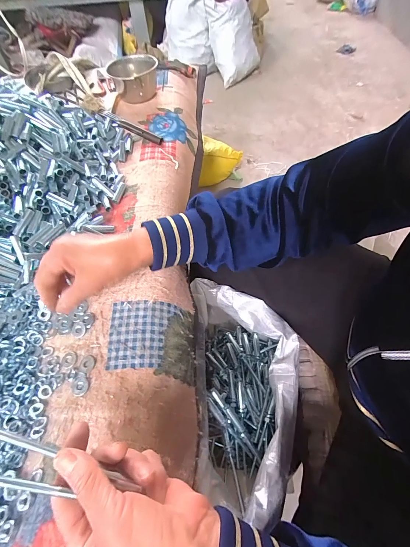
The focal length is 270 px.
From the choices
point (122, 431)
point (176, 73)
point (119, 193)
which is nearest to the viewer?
point (122, 431)

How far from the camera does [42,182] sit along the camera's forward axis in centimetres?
42.6

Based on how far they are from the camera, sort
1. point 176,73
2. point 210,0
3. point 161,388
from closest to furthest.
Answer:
point 161,388
point 176,73
point 210,0

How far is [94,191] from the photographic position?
18.22 inches

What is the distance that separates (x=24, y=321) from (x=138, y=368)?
16.8 centimetres

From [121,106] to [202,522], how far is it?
2.505 ft

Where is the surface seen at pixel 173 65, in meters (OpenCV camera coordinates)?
(-0.088, -0.572, 0.738)

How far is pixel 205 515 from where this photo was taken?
0.609 feet

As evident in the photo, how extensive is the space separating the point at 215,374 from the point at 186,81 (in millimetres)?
761

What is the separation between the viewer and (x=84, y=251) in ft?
0.916

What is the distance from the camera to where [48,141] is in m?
0.459

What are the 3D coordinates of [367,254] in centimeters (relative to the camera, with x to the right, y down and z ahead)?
(19.4, -2.3, 32.1)

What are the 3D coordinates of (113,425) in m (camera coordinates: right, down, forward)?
(-0.092, 0.153, 0.270)

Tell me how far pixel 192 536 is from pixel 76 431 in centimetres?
11.0

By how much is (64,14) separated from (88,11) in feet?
0.747

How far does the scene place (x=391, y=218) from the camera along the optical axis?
268 mm

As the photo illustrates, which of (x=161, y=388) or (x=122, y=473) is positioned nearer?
(x=122, y=473)

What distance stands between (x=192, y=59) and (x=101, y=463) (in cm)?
219.0

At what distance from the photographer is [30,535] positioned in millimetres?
230

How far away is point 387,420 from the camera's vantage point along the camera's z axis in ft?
1.023

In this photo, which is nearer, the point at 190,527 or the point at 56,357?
the point at 190,527

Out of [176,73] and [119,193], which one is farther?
[176,73]

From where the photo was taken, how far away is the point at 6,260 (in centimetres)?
38.4
